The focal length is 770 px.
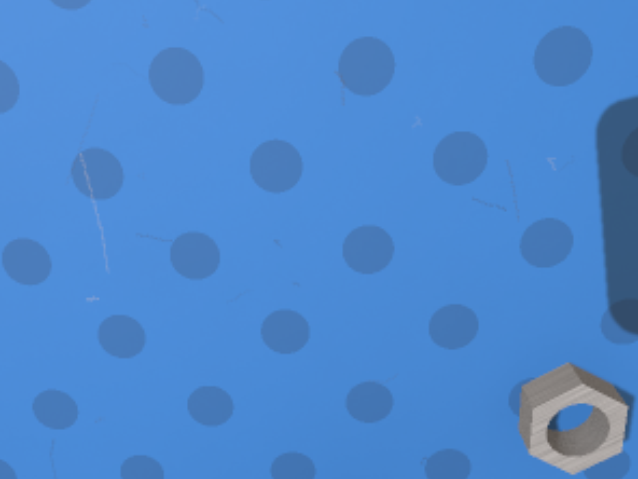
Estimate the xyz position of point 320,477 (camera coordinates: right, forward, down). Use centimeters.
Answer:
(0.0, 14.7, 4.7)

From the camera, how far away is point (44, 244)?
0.133m

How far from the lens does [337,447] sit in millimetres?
145

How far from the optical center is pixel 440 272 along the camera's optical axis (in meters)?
0.134

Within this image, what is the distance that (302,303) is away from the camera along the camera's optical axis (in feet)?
0.446

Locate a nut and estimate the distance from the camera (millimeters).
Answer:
(583, 436), 140 millimeters

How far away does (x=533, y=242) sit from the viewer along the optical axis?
0.436 ft

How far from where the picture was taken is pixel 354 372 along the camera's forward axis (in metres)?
0.140

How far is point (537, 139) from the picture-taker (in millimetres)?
127

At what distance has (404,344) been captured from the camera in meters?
0.139
